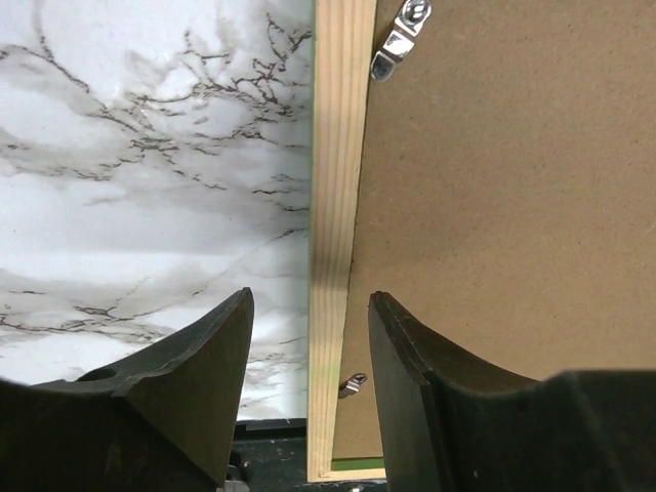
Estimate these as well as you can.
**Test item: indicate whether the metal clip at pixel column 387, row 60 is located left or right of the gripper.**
right

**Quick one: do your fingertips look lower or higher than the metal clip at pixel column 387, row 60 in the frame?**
lower

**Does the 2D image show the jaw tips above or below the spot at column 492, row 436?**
above

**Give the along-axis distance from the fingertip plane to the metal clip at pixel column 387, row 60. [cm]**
about 3.9 cm

